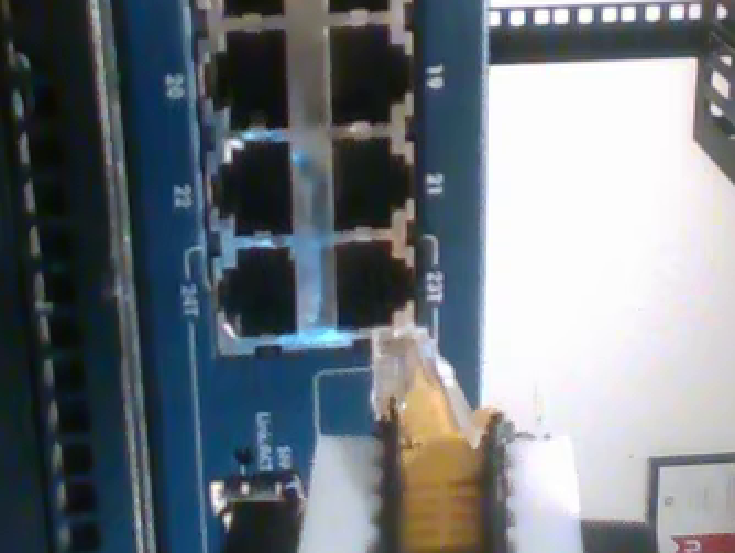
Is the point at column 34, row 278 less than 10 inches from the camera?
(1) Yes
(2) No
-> 1
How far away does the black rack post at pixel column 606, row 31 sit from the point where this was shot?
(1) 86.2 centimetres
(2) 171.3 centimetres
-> 1
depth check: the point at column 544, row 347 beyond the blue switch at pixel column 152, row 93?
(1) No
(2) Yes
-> 2
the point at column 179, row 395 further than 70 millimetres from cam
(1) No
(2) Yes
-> 2
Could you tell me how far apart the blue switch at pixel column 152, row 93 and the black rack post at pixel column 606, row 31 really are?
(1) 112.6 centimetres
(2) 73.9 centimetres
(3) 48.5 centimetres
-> 2
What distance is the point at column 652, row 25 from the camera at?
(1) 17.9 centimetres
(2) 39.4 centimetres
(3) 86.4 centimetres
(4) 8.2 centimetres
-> 3
